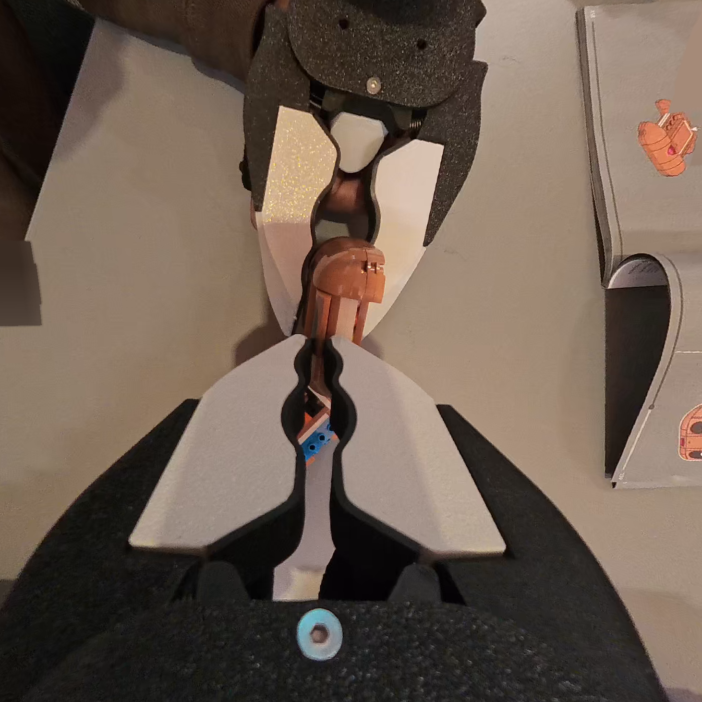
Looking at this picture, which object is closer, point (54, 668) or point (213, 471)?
point (54, 668)

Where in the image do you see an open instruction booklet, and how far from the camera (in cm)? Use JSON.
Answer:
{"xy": [637, 253], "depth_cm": 25.1}

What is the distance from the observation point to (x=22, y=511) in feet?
0.755

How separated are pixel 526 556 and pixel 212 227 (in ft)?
0.839

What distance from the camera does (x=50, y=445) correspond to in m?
0.235

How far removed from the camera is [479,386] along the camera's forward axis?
26.7cm

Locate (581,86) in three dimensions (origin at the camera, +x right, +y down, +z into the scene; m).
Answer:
(0.156, -0.182, 0.288)

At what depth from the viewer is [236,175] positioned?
0.854ft

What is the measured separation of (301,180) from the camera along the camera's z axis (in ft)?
0.527

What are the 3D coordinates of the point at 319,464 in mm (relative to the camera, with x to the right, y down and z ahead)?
(-23, 75, 253)

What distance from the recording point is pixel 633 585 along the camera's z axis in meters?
0.267

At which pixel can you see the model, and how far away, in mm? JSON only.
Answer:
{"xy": [350, 280], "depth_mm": 135}

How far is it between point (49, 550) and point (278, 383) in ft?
0.187

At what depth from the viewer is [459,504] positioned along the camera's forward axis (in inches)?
2.85

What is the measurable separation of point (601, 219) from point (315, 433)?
23.7 cm

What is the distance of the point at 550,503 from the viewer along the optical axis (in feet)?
0.246

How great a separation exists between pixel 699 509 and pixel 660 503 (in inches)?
1.04

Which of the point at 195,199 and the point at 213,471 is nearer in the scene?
the point at 213,471

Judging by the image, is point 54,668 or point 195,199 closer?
point 54,668
